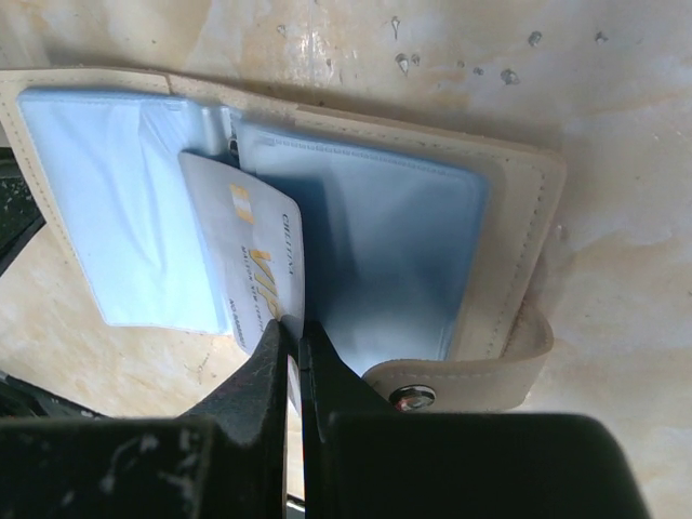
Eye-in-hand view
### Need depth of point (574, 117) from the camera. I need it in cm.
around 9.1 cm

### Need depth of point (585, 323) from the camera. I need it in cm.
around 11.5 cm

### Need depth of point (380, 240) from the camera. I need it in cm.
around 12.0 cm

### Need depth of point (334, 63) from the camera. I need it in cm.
around 10.4 cm

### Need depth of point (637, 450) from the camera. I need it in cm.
around 13.1 cm

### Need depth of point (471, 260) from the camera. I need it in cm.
around 11.2 cm

